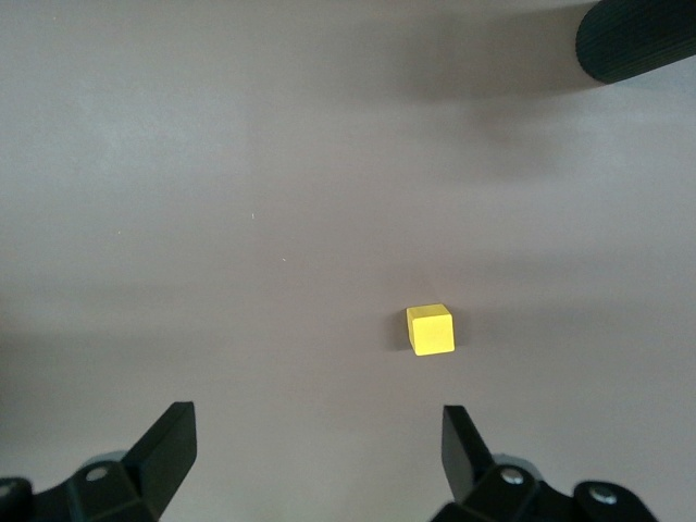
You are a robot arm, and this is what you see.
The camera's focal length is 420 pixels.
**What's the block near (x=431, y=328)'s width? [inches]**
2.1

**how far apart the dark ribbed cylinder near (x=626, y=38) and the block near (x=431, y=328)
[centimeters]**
36.4

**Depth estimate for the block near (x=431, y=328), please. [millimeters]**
520

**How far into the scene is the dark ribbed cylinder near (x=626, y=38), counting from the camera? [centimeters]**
40.7

